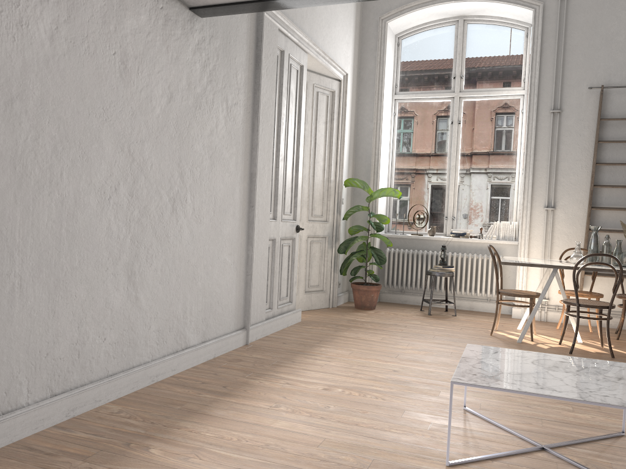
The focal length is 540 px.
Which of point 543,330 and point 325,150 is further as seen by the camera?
point 325,150

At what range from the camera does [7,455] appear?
2361 millimetres

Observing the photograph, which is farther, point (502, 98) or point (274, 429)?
point (502, 98)

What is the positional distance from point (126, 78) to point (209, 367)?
6.61 ft

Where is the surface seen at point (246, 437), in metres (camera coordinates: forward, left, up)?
(2.67, 0.33, -0.98)

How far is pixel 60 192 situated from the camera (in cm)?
270

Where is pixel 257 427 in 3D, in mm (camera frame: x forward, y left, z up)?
(2813, 290, -977)

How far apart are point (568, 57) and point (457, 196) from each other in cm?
212

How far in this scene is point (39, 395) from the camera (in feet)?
8.69

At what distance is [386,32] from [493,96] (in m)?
1.64

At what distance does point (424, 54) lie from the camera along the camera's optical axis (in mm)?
7505

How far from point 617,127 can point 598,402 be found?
503 centimetres

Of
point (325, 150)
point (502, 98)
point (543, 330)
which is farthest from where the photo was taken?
point (502, 98)

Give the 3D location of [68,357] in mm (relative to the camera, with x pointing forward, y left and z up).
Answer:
(2812, 1267, -615)

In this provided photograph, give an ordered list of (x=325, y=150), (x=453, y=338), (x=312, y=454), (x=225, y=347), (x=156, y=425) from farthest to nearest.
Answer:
(x=325, y=150) → (x=453, y=338) → (x=225, y=347) → (x=156, y=425) → (x=312, y=454)

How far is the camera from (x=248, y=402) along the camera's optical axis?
317 cm

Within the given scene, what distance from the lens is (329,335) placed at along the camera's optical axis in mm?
5136

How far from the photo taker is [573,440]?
9.18ft

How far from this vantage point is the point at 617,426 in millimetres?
3074

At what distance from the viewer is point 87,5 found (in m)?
2.79

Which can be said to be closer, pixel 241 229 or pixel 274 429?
pixel 274 429

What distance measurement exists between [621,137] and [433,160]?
88.9 inches

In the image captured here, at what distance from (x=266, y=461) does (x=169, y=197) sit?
184cm
